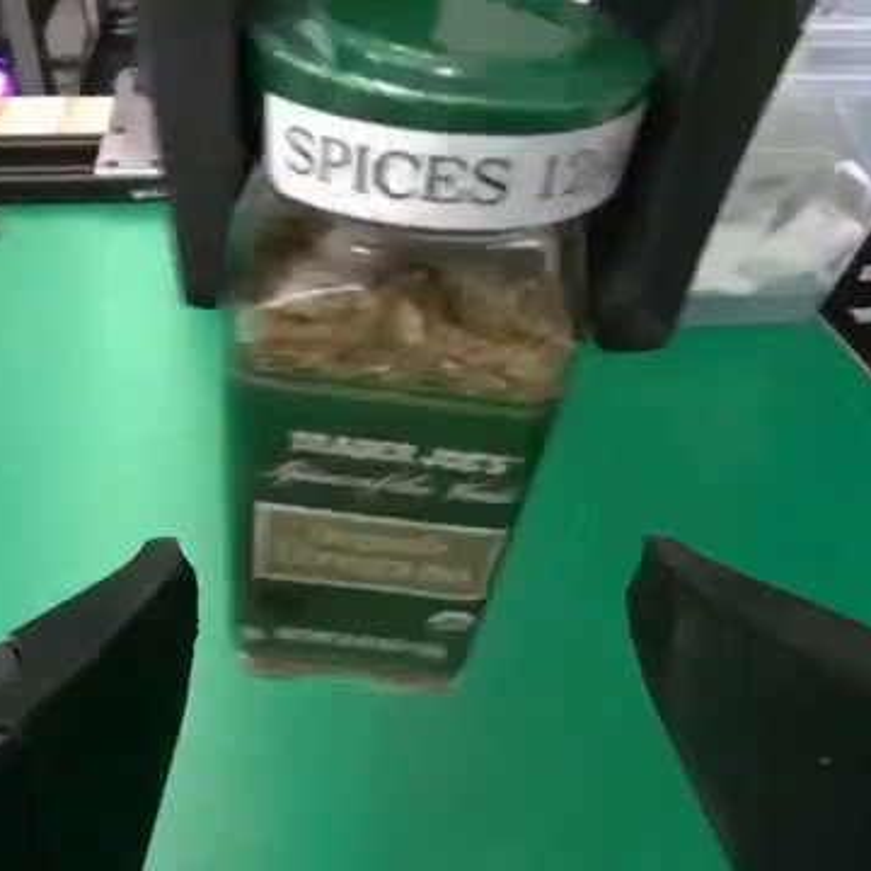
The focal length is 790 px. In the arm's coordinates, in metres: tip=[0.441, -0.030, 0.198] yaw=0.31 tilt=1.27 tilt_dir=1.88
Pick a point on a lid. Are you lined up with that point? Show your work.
Lid: at (419, 64)
Going straight down, the gripper lands at: (410, 580)
Error right in the image ≈ -0.004 m
Error up in the image ≈ -0.004 m
Image right, in the arm's axes = (cos(yaw), sin(yaw)) = (cos(0.31), sin(0.31)) = (0.952, 0.305)
Image up, in the arm's axes = (-sin(yaw), cos(yaw)) = (-0.305, 0.952)
Move = error right × image right + error up × image up = -0.004 × (0.952, 0.305) + (-0.004) × (-0.305, 0.952) = (-0.003, -0.005) m
Goal = tip + move = (0.441, -0.030) + (-0.003, -0.005) = (0.438, -0.035) m
Distance to move = √((-0.003)² + (-0.005)²) = 0.006 m
Lined up (within 0.02 m)? 0.006 < 0.02, so yes
